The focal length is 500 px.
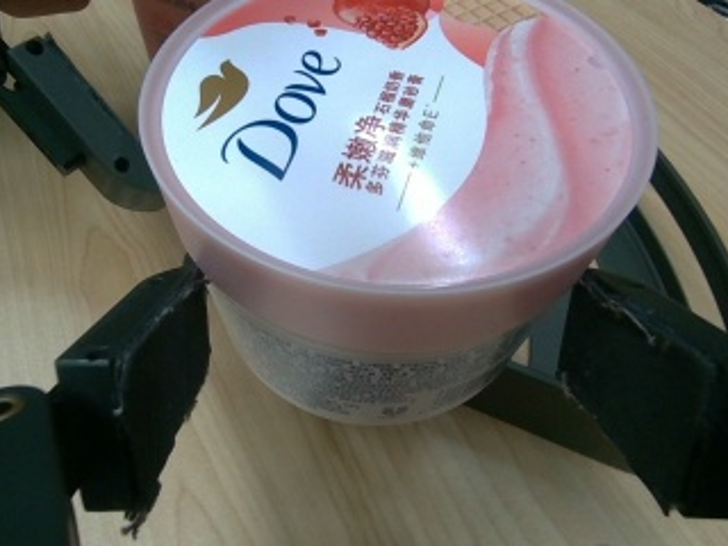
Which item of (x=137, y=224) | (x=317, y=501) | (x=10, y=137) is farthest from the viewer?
(x=10, y=137)

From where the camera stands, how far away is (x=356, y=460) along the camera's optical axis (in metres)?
0.180

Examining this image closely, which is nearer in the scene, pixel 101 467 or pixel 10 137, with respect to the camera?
pixel 101 467

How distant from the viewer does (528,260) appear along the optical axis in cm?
6.6

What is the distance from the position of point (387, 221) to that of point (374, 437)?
0.136 meters

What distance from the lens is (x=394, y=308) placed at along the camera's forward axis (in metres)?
0.064

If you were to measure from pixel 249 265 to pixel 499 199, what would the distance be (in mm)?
36

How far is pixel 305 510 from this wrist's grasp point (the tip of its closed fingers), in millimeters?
97

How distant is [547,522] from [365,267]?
0.157m

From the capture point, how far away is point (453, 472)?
7.17 inches

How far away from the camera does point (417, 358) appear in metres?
0.076

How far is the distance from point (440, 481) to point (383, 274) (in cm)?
14.1

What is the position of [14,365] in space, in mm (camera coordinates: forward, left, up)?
(184, 136, -36)

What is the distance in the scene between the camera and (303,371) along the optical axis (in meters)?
0.088

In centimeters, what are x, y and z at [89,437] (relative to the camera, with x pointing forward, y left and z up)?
(5.9, 3.4, -2.0)

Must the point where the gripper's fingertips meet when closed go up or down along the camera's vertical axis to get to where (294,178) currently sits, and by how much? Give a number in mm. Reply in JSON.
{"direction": "up", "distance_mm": 20}

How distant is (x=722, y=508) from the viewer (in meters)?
0.070

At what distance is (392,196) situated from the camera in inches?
2.76

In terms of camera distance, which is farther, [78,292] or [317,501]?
[78,292]

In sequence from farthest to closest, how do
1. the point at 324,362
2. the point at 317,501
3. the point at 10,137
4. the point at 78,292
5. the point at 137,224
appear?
the point at 10,137, the point at 137,224, the point at 78,292, the point at 317,501, the point at 324,362

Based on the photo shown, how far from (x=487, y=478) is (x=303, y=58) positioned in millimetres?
158

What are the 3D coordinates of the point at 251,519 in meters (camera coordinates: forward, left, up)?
(0.165, 0.038, -0.084)

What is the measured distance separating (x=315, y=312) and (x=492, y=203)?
0.029m

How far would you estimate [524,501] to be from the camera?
7.06 inches

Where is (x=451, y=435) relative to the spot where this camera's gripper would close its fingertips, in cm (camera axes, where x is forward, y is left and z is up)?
(7.7, -3.1, -5.5)

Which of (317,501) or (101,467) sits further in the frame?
(317,501)

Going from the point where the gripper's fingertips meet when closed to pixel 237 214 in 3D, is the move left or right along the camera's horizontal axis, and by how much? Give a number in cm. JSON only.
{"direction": "left", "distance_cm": 2.0}
